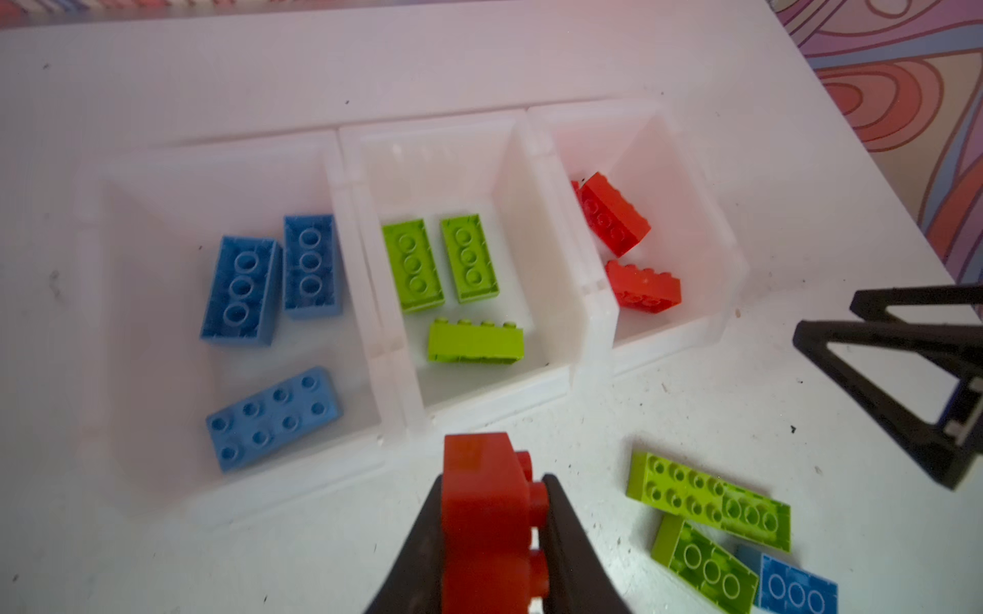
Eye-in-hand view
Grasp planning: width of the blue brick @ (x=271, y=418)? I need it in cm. 3.3 centimeters
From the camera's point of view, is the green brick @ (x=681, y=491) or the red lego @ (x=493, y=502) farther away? The green brick
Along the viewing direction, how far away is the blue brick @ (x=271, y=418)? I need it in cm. 20.0 centimeters
